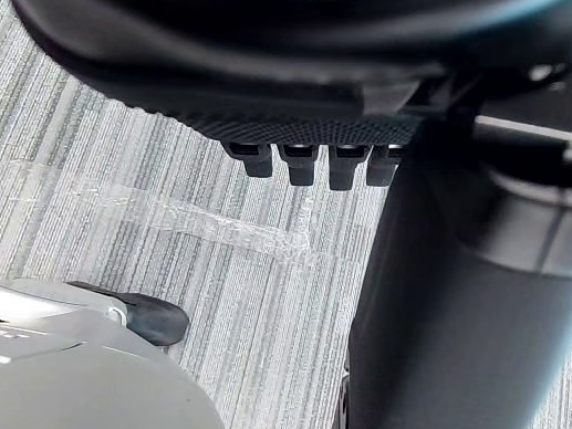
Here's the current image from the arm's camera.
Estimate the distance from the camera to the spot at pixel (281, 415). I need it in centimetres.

58.5

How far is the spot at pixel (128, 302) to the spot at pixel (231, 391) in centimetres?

22.7

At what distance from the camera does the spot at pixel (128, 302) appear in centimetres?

55.4

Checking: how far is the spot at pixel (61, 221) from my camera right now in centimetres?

56.3

